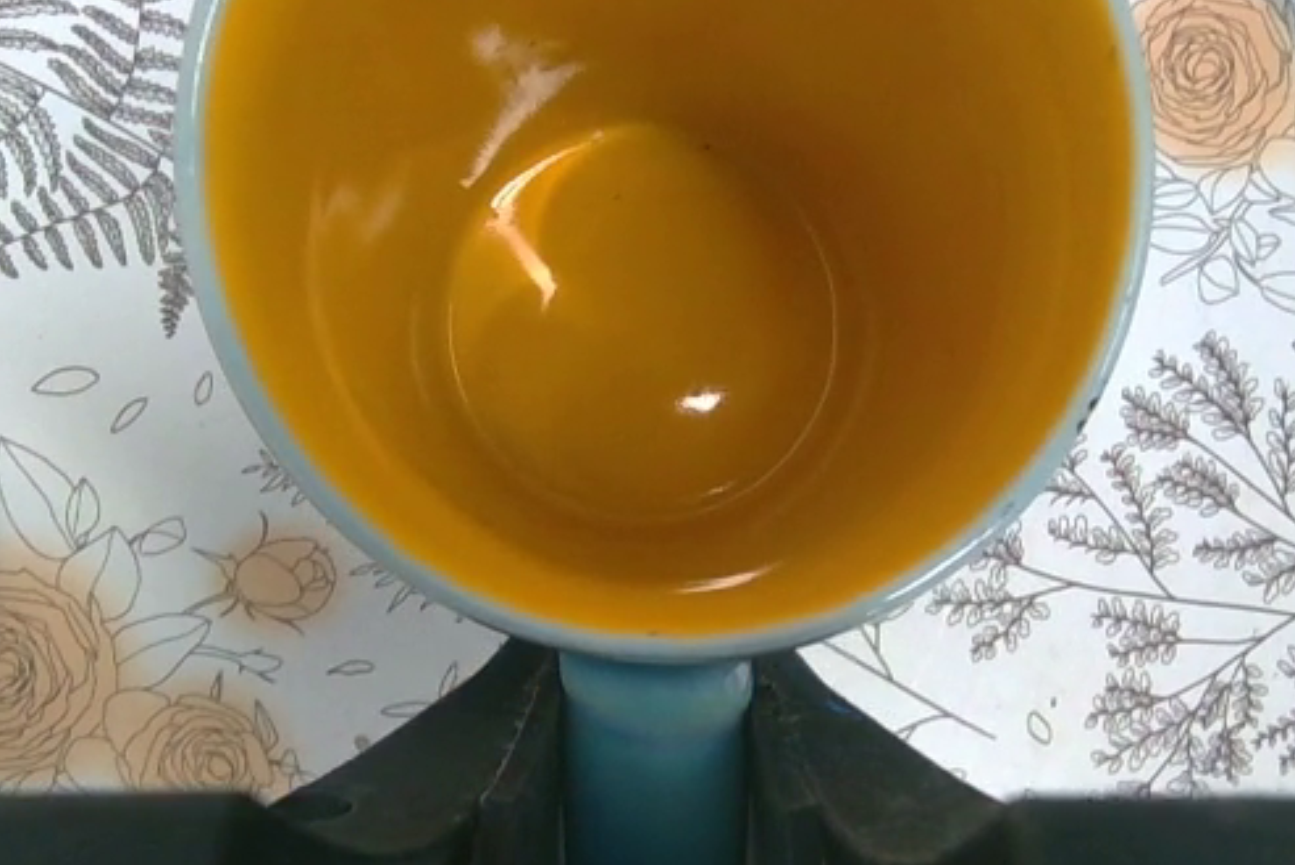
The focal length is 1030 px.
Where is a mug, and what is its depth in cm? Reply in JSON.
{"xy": [668, 216], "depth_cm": 14.2}
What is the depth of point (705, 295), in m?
0.144
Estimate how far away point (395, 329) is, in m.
0.126
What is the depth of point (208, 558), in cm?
19.9
